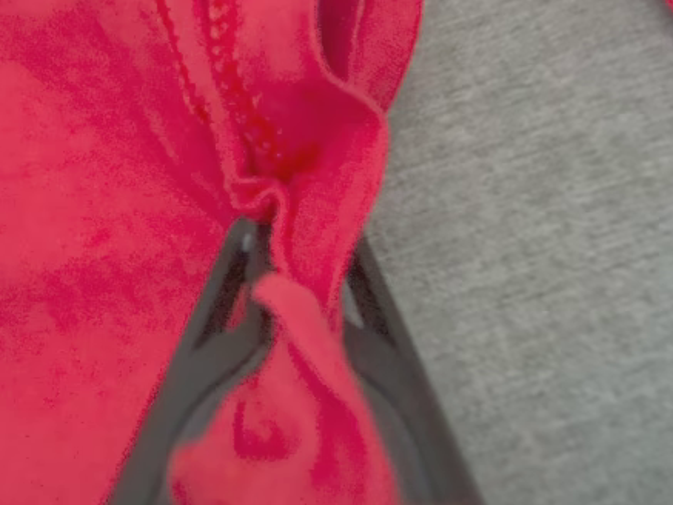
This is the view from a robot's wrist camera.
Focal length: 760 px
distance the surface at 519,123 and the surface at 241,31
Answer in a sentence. My estimate is 4.5 cm.
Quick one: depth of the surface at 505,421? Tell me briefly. Estimated at 10.0 cm.
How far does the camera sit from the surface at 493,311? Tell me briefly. Around 10.6 cm.
